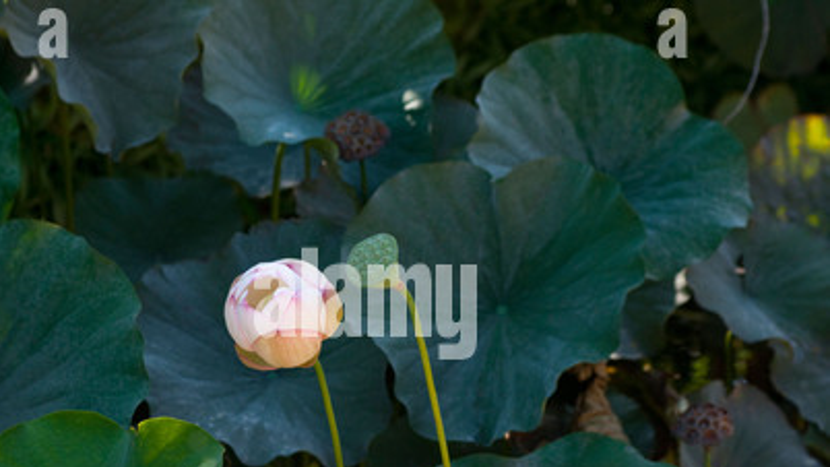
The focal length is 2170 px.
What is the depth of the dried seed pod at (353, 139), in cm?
297.6
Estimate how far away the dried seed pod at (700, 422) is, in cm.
291.1
